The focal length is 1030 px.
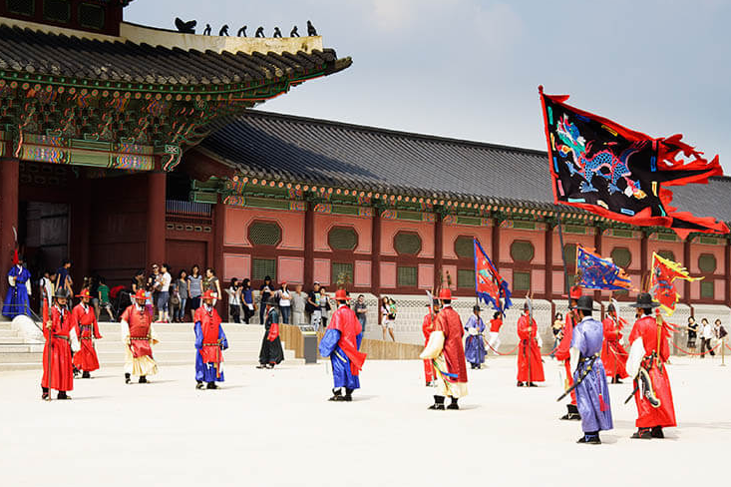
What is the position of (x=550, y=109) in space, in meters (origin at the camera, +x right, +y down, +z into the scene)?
(2.26, -1.64, 12.57)

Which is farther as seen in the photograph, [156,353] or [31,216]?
[31,216]

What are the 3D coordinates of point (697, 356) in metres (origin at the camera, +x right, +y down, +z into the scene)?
(10.62, 3.62, 33.01)

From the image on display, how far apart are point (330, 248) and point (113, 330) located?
8.00 metres

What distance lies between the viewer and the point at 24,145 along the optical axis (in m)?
22.6

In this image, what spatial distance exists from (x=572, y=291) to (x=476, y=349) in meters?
10.1

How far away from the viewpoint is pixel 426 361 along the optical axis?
54.9 feet

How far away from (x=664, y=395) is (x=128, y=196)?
1741cm

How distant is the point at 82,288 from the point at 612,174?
1702 centimetres

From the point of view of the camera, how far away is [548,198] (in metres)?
33.4

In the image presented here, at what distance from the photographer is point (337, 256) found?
93.8 ft

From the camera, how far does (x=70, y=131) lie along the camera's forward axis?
23.4 m

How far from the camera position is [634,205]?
12336 millimetres

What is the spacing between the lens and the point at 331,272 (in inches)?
1122

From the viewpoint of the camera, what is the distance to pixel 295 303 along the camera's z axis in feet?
87.1

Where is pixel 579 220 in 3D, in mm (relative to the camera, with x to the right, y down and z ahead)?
(6813, -745, 32753)

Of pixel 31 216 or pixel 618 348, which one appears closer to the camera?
pixel 618 348

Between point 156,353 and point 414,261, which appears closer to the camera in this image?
point 156,353

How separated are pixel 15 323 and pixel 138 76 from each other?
5792 mm

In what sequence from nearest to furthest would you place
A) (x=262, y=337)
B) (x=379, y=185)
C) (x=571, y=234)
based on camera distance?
(x=262, y=337) < (x=379, y=185) < (x=571, y=234)

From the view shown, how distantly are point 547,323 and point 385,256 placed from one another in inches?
249

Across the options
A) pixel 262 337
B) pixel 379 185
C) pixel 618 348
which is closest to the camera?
pixel 618 348

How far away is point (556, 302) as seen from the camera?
108ft
